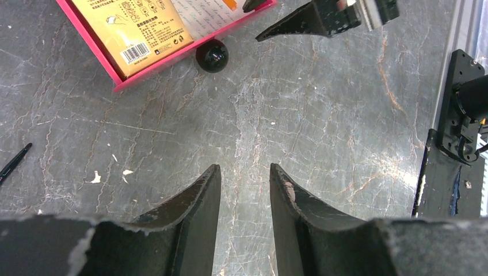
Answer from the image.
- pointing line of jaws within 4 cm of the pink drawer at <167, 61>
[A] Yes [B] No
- [B] No
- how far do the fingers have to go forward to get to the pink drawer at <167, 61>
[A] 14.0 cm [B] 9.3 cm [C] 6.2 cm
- [B] 9.3 cm
